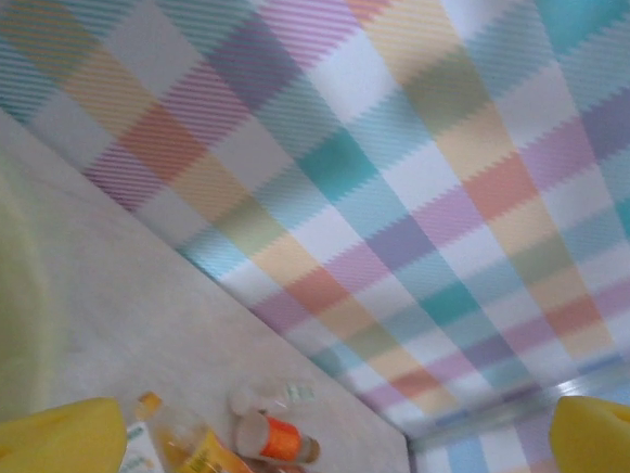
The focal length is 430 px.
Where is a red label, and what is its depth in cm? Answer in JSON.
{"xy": [282, 446], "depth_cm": 59.6}
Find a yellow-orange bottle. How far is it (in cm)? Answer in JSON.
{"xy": [195, 455], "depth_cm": 47.4}
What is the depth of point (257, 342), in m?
0.755
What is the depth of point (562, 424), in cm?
9.0
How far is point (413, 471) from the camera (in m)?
1.040
